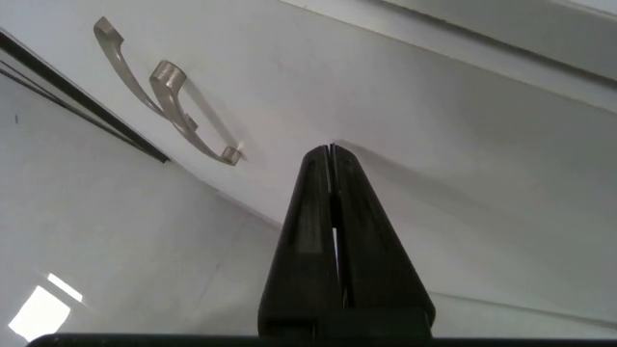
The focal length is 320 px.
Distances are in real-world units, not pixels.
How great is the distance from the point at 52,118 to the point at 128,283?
0.71 metres

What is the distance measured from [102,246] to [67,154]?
38.1 cm

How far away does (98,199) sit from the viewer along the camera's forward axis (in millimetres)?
1056

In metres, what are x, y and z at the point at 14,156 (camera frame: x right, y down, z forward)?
(-1.061, -0.058, 1.145)

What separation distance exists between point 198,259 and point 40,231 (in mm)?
568

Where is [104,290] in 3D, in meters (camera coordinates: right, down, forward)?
(-0.618, 0.363, 0.962)

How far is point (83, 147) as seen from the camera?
1119 mm

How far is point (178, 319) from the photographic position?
910 mm

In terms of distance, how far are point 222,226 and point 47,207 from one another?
0.63 meters

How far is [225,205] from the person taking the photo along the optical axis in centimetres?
98.5

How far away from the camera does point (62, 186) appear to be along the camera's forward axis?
108.7cm

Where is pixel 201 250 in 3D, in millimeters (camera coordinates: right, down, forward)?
(-317, 236, 959)

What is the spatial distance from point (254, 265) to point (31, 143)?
966 mm

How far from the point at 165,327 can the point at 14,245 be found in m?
0.61

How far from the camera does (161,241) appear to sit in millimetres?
983

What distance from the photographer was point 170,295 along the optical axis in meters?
0.93

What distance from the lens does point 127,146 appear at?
3.559 ft

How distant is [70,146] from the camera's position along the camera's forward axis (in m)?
1.13
